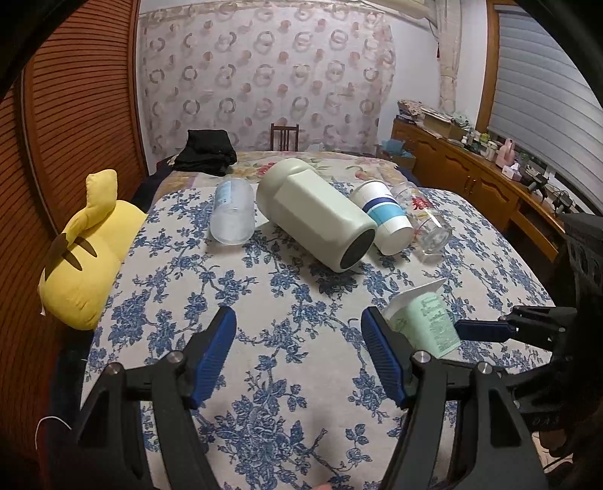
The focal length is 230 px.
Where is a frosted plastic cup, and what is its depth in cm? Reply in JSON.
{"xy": [232, 216], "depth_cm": 25.5}
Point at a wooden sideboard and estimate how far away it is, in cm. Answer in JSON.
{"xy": [471, 180], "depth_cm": 116.9}
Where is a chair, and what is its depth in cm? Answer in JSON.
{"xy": [285, 135], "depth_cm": 188.9}
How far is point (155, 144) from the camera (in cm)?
166.3
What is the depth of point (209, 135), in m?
1.09
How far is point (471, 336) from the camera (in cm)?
14.7
